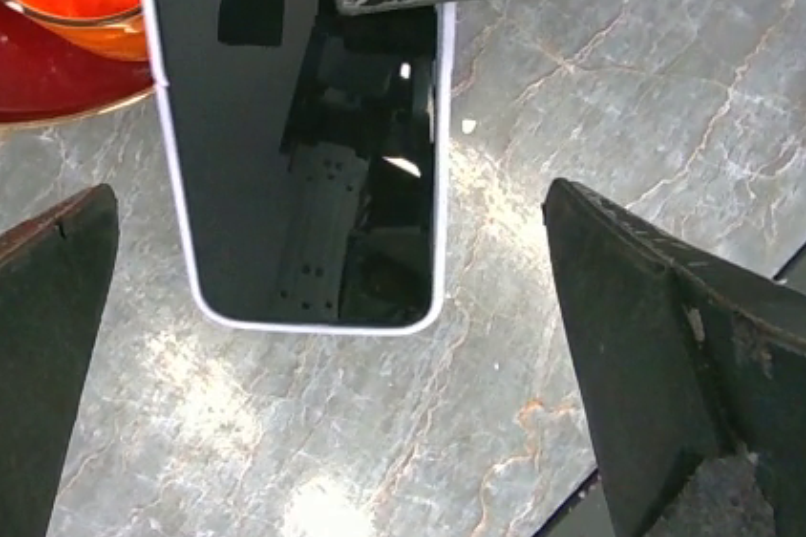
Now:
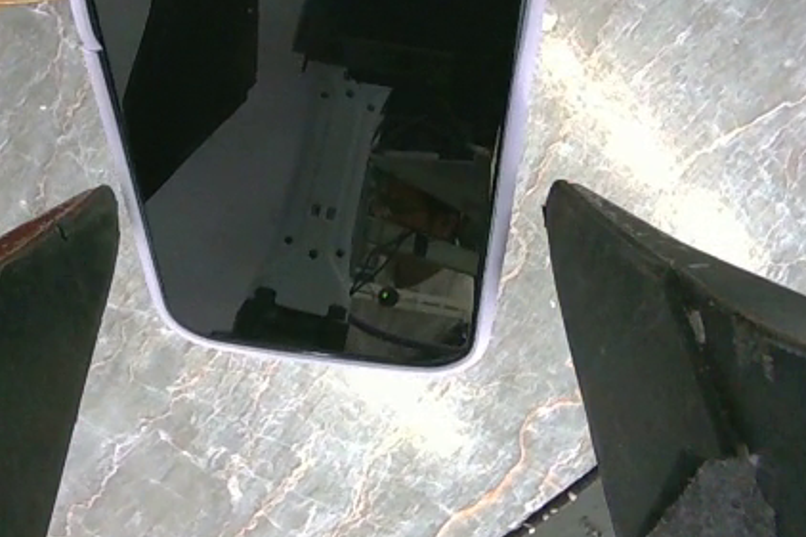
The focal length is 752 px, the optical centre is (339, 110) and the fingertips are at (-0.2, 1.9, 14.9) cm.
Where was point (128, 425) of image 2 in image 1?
[120, 516]
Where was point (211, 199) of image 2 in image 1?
[226, 234]
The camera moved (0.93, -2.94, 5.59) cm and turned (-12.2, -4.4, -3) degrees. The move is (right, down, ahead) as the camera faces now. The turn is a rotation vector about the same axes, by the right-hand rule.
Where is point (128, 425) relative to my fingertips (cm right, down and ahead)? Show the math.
Match in image 1: (120, 516)
Lens distortion: small
With the camera's turn undone = (120, 516) rotated by (12.2, 4.4, 3) degrees = (182, 314)
Disparity in y = 314 - 425 = -111 px
Pixels from centre = 314 - 110 = 204 px
Depth = (focal length × move down - pixels from centre × move ahead) / disparity = (752 × (-2.94) - 204 × 5.59) / (-111) = (-2210.88 - 1140.36) / (-111) = -3351.24 / (-111) = 30.2 cm
Right of the camera = (x - centre x) × depth / focal length = (128 - 339) × 30.2 / 752 = -8.5 cm
Down from the camera = (y - centre y) × depth / focal length = (425 - 110) × 30.2 / 752 = 12.7 cm
From the fingertips = (right, down, depth) - fingertips = (-8.5, 12.7, 30.2) - (-0.2, 1.9, 14.9) = (-8.3, 10.8, 15.3) cm
Would closing now pinch that exact spot? no
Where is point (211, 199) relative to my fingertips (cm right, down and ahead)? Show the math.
Match in image 1: (226, 234)
Lens distortion: small
With the camera's turn undone = (226, 234) rotated by (12.2, 4.4, 3) degrees = (284, 68)
Disparity in y = 68 - 199 = -131 px
Pixels from centre = 68 - 110 = -42 px
Depth = (focal length × move down - pixels from centre × move ahead) / disparity = (752 × (-2.94) - (-42) × 5.59) / (-131) = (-2210.88 - (-234.78)) / (-131) = -1976.1 / (-131) = 15.1 cm
Right of the camera = (x - centre x) × depth / focal length = (211 - 339) × 15.1 / 752 = -2.6 cm
Down from the camera = (y - centre y) × depth / focal length = (199 - 110) × 15.1 / 752 = 1.8 cm
From the fingertips = (right, down, depth) - fingertips = (-2.6, 1.8, 15.1) - (-0.2, 1.9, 14.9) = (-2.4, -0.1, 0.2) cm
Would closing now pinch that exact spot? maybe
